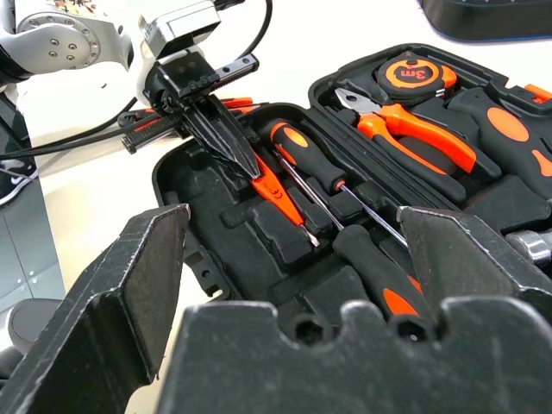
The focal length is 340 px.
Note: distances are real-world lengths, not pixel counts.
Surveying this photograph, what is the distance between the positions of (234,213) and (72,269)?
127 mm

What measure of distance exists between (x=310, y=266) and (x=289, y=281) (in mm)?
17

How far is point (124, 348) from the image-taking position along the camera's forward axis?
6.2 centimetres

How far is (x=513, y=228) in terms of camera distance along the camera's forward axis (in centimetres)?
20.2

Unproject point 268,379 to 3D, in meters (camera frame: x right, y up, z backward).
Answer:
(-0.001, -0.021, -0.041)

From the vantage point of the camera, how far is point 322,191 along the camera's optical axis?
24.1 cm

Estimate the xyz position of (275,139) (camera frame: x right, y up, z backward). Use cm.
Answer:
(0.2, 5.3, -28.0)

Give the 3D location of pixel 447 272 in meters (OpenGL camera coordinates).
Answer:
(0.039, -0.015, -0.077)

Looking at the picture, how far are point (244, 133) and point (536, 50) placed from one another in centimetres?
30.4

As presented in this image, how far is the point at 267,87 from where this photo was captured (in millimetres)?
364

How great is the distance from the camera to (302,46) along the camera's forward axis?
1.348 feet

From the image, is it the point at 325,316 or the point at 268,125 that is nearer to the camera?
the point at 325,316

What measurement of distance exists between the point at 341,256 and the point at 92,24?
24.3 cm

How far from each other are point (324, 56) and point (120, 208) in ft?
0.893

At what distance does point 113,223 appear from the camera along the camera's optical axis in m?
0.274

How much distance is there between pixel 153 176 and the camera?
25.7 cm

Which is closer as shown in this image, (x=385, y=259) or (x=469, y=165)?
(x=385, y=259)

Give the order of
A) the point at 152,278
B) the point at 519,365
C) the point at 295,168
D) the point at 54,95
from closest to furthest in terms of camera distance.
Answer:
the point at 519,365 → the point at 152,278 → the point at 295,168 → the point at 54,95

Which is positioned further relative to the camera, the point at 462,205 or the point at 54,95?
the point at 54,95

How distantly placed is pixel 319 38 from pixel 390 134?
0.222 metres

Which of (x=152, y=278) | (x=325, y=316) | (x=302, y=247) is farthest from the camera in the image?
(x=302, y=247)

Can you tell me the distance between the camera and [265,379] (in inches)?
1.62

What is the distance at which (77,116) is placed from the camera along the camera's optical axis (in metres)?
0.382
